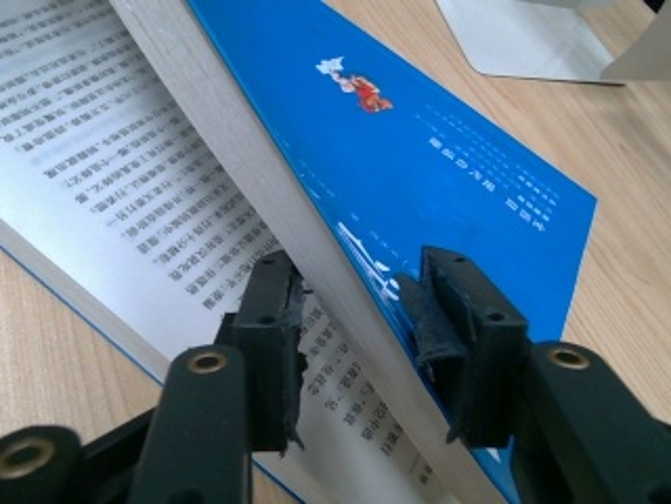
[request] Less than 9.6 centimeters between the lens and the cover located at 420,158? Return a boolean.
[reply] False
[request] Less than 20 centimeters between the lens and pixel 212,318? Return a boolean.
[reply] True
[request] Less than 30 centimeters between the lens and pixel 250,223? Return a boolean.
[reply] True
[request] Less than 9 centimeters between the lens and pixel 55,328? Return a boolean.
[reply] False
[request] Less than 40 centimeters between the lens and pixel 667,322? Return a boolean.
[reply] True
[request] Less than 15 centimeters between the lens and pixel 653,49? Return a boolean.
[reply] False
